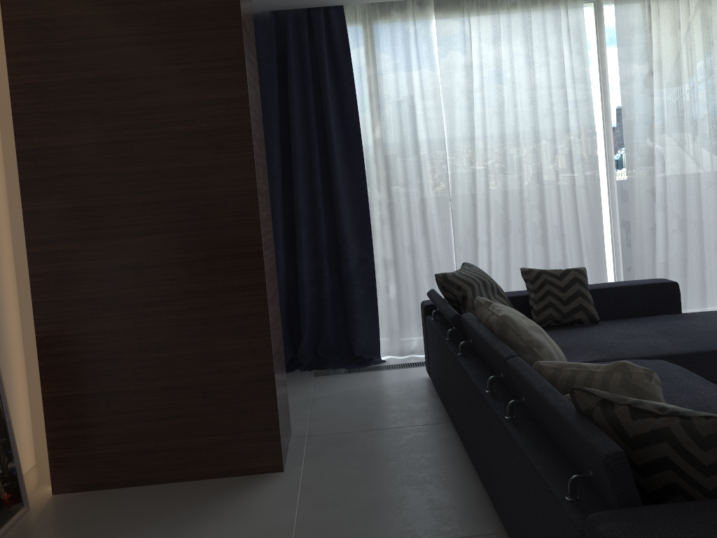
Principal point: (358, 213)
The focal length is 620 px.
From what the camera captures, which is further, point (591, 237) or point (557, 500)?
point (591, 237)

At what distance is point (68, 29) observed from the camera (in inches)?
107

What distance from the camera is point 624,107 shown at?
4478 mm

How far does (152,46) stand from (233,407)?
1651 millimetres

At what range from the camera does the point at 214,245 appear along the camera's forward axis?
277cm

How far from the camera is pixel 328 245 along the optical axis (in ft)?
14.6

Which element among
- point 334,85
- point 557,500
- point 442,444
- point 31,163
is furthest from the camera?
point 334,85

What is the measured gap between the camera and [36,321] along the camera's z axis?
9.04 feet

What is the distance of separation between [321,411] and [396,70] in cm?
239

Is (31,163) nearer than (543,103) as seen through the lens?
Yes

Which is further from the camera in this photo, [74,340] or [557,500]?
[74,340]

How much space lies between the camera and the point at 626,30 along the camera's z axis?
14.6 feet

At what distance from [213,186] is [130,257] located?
485 millimetres

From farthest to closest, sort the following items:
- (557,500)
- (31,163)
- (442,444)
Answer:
(442,444) → (31,163) → (557,500)

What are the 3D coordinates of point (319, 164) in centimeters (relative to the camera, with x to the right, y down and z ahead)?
(-28, -35, 440)

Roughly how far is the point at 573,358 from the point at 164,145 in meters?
2.24

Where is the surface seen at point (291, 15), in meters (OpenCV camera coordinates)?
(-0.47, -1.40, 4.37)

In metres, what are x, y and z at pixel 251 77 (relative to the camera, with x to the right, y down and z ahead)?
(-0.50, -0.64, 2.89)

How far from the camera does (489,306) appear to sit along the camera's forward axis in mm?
2788

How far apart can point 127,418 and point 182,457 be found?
305mm

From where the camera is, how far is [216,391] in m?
2.79

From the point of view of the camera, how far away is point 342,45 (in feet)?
14.4

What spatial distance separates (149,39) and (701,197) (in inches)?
154
